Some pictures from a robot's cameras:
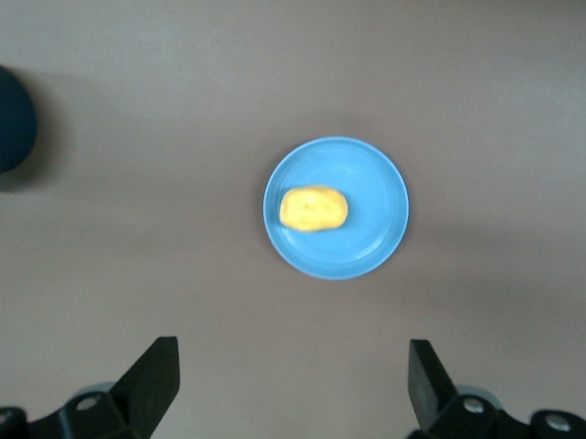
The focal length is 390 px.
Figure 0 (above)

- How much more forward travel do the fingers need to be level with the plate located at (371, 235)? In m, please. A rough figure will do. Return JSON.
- {"answer_m": 0.40}
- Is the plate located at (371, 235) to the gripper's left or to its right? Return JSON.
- {"answer": "right"}
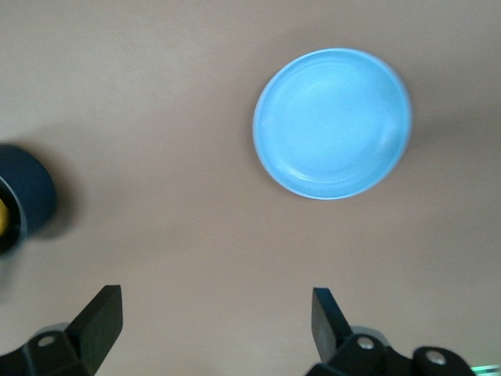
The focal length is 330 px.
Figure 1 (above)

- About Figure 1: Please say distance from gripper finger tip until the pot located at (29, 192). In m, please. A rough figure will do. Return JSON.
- {"answer_m": 0.43}
